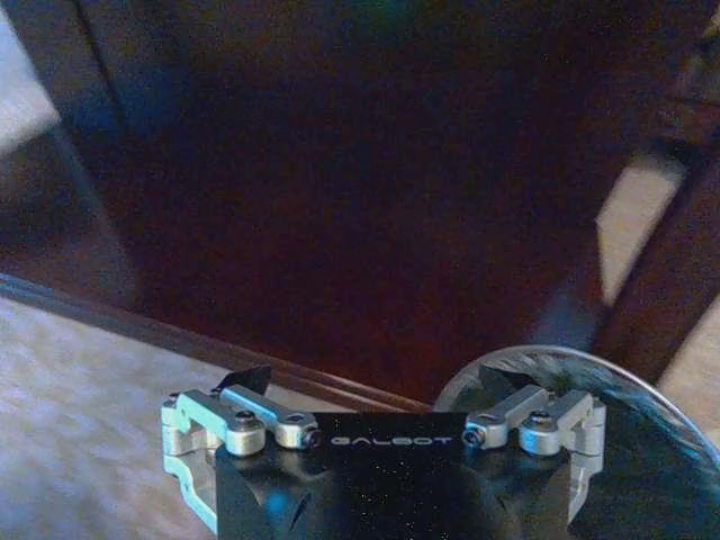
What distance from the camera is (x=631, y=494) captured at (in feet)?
1.344

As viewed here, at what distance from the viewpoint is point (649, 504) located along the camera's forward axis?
39.4cm
